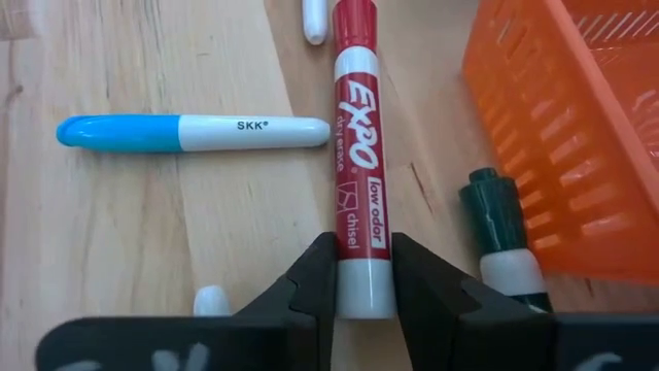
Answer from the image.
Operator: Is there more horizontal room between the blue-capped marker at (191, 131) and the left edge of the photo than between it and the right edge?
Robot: No
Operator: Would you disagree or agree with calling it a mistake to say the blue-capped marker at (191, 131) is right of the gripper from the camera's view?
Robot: Agree
